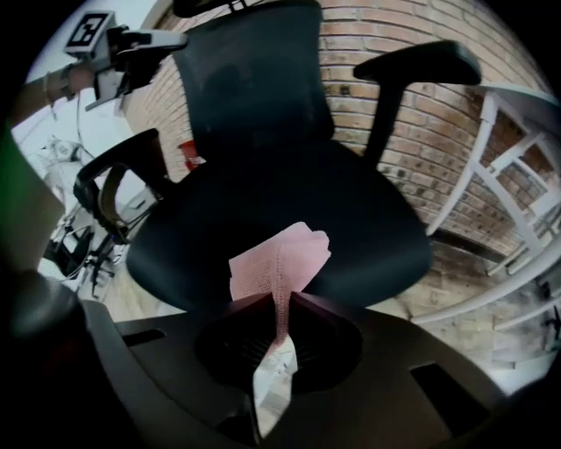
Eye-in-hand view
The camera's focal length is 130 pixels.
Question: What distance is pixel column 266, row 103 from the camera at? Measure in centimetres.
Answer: 31.6 centimetres

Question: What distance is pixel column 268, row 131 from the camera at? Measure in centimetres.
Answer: 37.4 centimetres

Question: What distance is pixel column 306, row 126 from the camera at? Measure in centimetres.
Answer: 36.2 centimetres

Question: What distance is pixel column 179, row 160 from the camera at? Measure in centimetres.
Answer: 105.8 centimetres

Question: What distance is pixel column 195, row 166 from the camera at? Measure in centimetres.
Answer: 68.1 centimetres

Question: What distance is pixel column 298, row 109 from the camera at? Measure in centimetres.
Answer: 32.3 centimetres

